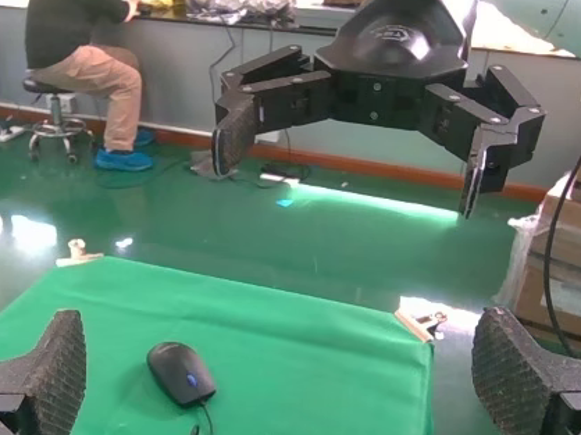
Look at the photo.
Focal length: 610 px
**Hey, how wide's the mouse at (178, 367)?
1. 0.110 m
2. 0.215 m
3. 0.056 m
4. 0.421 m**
3

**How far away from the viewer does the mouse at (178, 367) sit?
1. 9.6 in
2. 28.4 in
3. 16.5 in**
2

